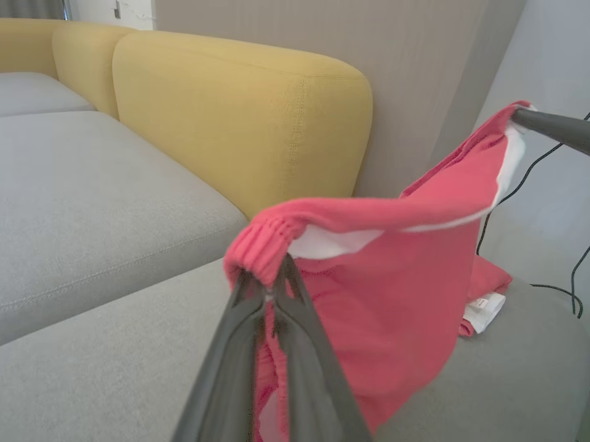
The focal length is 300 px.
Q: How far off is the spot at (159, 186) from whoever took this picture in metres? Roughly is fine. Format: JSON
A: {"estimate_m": 0.73}
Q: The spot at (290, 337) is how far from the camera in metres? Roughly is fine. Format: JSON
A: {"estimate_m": 0.07}
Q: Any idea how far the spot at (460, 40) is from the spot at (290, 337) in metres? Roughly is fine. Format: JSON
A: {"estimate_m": 0.79}
